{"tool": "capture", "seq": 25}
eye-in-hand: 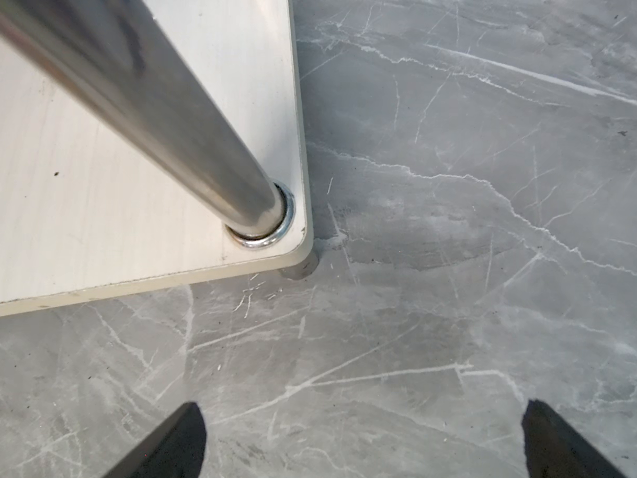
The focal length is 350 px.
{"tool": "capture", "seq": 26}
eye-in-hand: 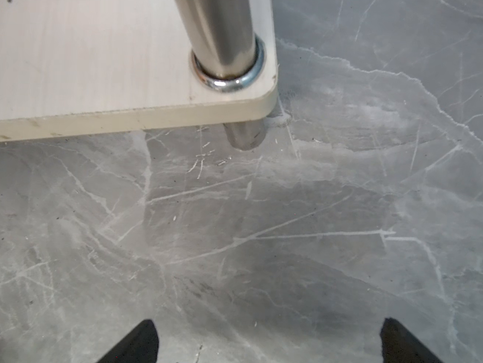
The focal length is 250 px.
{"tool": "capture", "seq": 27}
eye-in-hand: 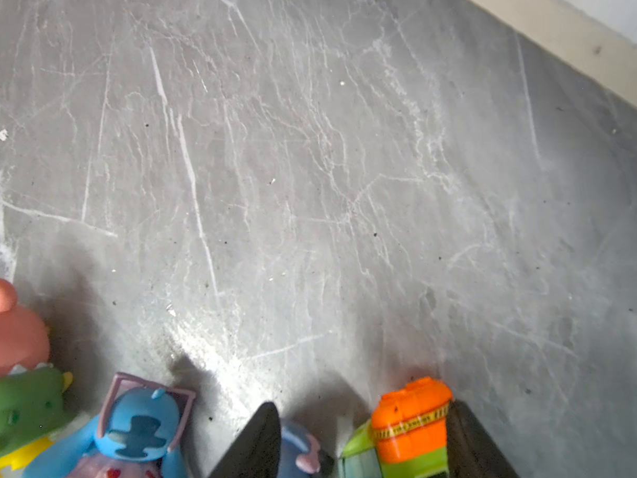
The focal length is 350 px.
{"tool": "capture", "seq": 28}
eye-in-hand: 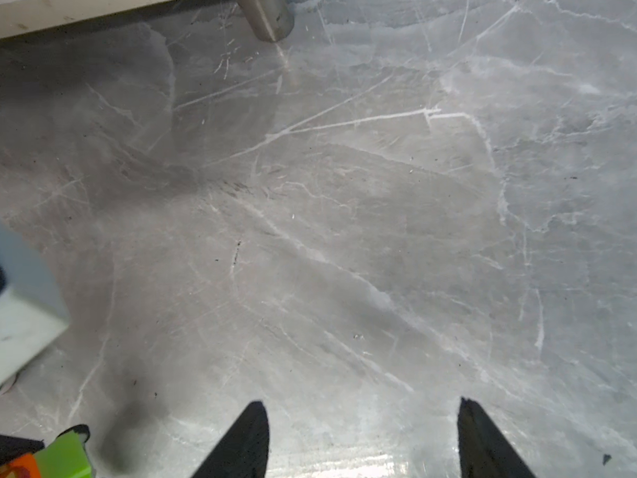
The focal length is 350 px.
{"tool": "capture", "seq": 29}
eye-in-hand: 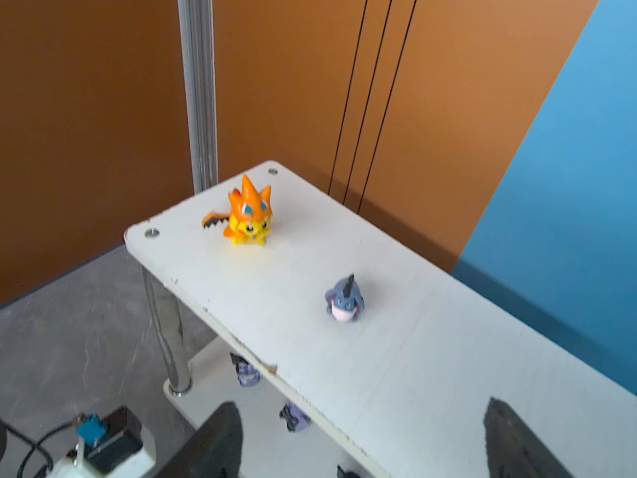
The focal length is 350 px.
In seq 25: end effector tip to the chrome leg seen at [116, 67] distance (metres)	0.094
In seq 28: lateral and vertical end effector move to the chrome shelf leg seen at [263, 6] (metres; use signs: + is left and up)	(0.049, 0.097)
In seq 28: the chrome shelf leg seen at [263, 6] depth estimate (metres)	0.184
